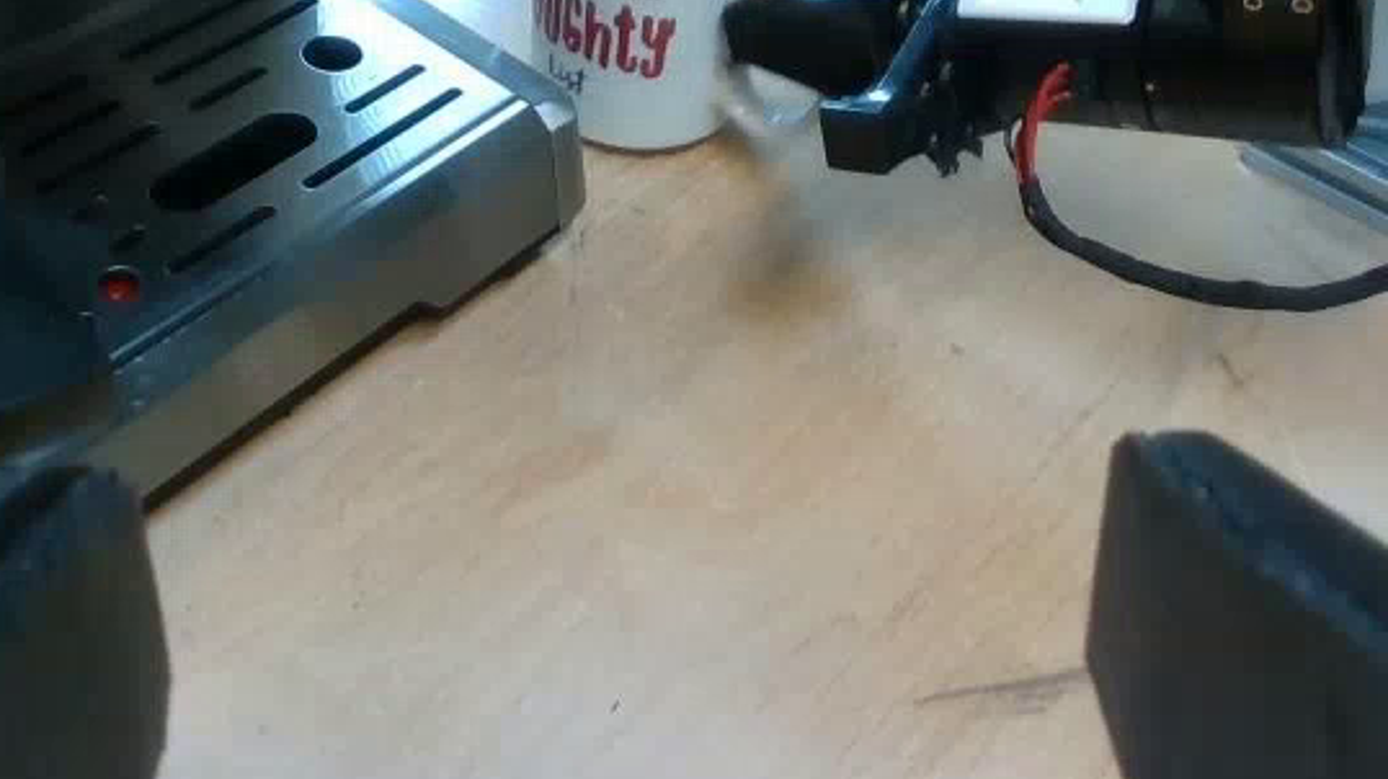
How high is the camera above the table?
around 0.356m

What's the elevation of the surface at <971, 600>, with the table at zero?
around 0.000m

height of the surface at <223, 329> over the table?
around 0.052m

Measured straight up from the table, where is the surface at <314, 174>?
around 0.056m

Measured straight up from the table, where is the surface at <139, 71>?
around 0.057m

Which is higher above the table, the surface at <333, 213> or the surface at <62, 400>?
the surface at <62, 400>

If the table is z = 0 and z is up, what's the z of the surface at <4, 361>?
around 0.193m

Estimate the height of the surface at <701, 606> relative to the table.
around 0.000m

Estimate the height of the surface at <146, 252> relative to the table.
around 0.056m

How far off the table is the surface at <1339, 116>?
around 0.135m

